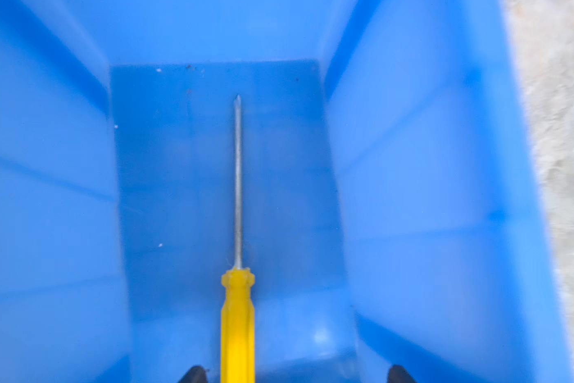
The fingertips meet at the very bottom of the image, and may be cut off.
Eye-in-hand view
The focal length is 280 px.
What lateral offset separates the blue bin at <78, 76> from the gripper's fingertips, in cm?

Something like 10.6 cm to the left.

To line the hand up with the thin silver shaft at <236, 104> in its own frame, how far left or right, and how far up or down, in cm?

Shift 3.8 cm to the left and 7.0 cm up.

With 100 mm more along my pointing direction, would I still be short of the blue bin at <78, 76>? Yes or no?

No

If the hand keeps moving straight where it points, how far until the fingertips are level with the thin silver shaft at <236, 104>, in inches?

Roughly 4.5 in ahead of the tips.

